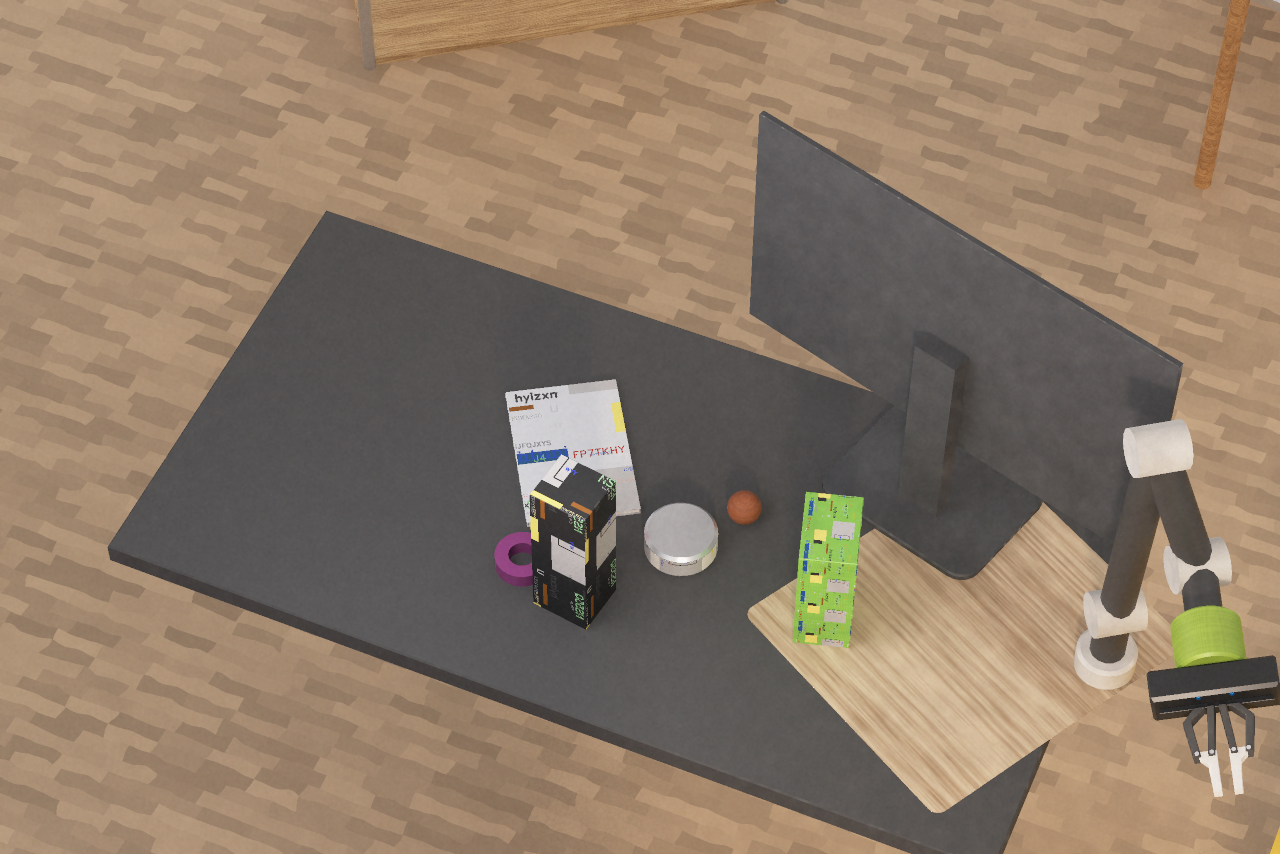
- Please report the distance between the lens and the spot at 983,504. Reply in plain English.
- Estimated at 12.4 feet.
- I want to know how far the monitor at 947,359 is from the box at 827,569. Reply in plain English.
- About 0.9 feet, straight-line.
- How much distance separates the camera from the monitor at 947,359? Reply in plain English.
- The monitor at 947,359 sits about 11.7 feet away.
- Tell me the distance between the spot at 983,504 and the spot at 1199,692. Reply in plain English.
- Roughly 1.7 feet.
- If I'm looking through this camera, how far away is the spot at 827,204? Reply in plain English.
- Its depth is about 11.7 feet.
